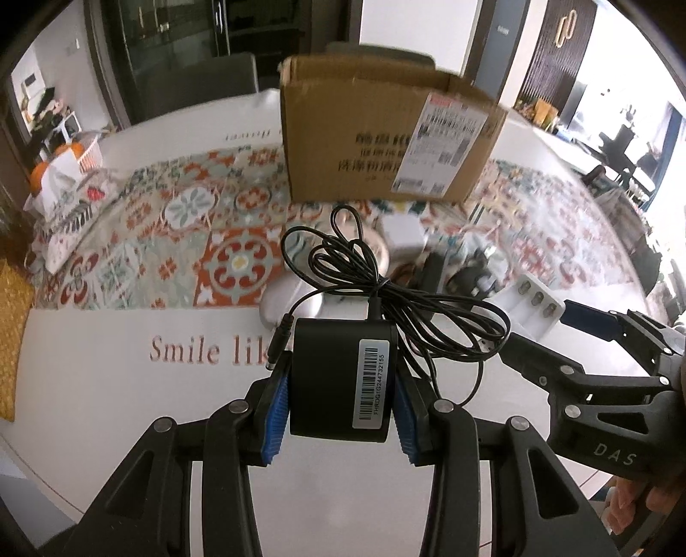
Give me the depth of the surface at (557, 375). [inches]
3.3 in

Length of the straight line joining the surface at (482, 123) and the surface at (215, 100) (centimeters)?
68.8 cm

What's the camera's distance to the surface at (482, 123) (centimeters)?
20.3 cm

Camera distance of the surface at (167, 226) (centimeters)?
28.3 cm

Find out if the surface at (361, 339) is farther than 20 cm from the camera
No

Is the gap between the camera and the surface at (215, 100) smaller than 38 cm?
No

